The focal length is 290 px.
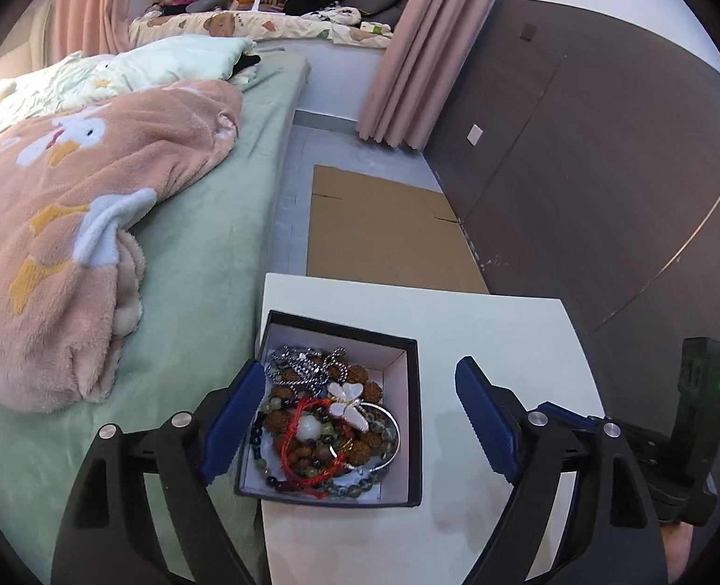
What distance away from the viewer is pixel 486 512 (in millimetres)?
185

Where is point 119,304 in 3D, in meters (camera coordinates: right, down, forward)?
(-0.205, 0.012, 0.182)

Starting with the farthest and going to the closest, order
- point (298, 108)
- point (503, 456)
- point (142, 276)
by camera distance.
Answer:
1. point (298, 108)
2. point (142, 276)
3. point (503, 456)

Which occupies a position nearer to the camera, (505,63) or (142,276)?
(142,276)

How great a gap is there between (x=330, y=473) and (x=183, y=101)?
1.633ft

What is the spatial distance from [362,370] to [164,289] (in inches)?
7.66

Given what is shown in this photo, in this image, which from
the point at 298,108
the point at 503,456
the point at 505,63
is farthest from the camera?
the point at 298,108

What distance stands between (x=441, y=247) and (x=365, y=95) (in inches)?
39.75

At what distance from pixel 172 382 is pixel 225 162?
0.326 metres

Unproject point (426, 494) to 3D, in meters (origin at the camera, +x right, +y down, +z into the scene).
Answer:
(0.054, 0.165, 0.188)

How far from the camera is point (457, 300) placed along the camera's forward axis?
327mm

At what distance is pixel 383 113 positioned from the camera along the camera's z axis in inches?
52.33

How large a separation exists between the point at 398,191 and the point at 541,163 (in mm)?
679

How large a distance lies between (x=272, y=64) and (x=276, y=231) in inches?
25.42

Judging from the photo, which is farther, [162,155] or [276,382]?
[162,155]

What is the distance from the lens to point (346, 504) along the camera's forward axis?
12.5 cm

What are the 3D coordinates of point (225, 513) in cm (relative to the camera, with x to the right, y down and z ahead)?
(-9.5, 15.7, 14.2)

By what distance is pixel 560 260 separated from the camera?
739 millimetres

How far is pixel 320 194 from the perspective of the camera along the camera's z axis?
1115 mm

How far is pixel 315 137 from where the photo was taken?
142.4 cm

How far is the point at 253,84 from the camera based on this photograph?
0.584 metres

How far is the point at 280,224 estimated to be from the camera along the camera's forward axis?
95.3 cm
